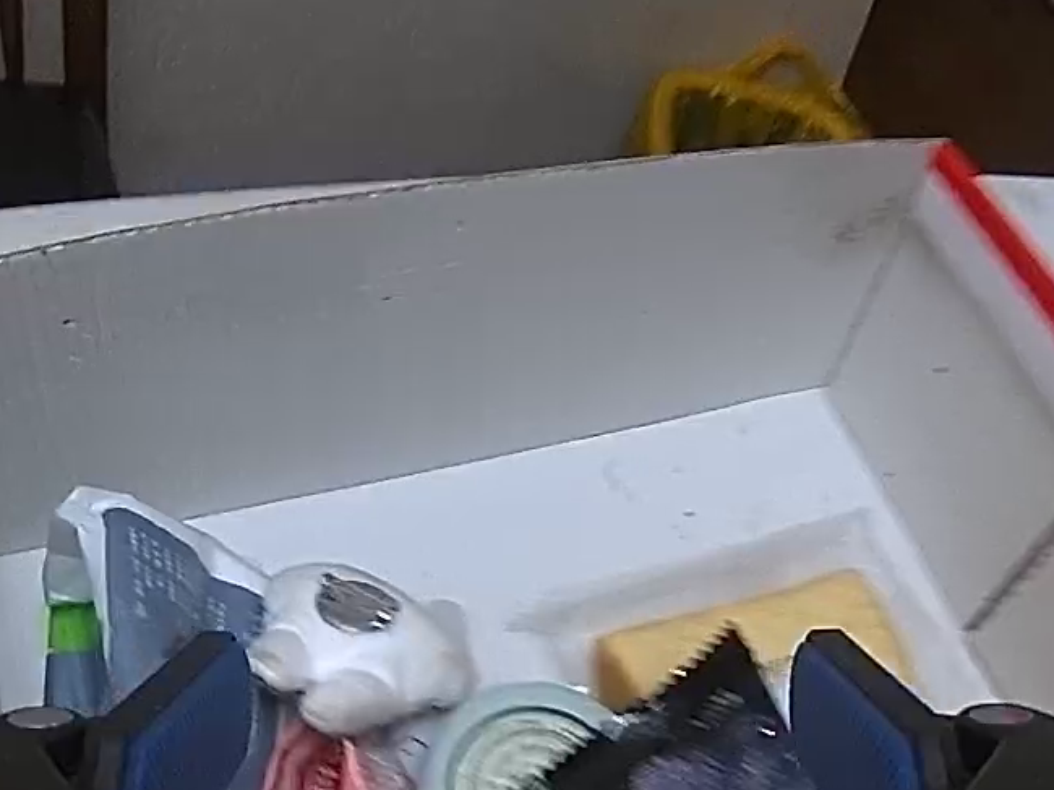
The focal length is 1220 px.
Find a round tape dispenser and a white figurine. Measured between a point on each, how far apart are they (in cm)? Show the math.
Round tape dispenser: pixel (521, 777), depth ≈ 26.1 cm
White figurine: pixel (359, 648), depth ≈ 26.3 cm
Gap across the image ≈ 4.7 cm
Depth gap = 26.3 − 26.1 = 0.2 cm
Straight-line distance = √(gap across the image² + depth gap²) = √(4.7² + 0.2²) = 4.7 cm
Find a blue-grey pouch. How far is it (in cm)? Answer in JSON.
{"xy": [156, 566], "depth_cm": 25.5}
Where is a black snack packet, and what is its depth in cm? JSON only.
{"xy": [732, 777], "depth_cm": 23.5}
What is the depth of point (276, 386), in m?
0.303
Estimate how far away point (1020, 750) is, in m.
0.093
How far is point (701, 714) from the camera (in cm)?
24.5
